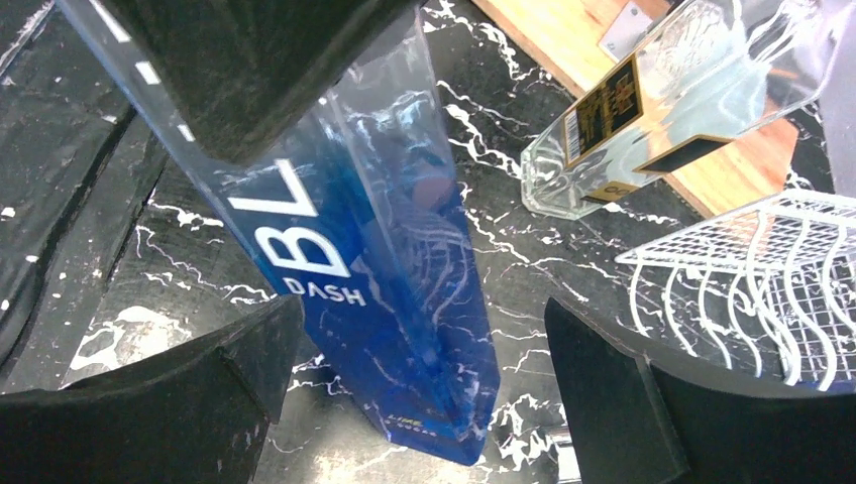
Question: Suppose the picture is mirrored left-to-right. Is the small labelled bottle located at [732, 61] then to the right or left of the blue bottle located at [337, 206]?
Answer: left

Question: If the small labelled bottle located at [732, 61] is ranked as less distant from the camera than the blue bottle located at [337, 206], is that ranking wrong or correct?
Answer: wrong

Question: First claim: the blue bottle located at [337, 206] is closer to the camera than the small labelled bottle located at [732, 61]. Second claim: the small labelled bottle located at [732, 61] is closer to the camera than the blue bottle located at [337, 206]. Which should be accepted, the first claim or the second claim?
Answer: the first claim

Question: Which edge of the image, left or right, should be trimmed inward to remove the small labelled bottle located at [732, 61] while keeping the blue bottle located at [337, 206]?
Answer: right

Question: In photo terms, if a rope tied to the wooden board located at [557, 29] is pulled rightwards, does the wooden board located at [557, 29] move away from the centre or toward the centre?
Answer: away from the centre

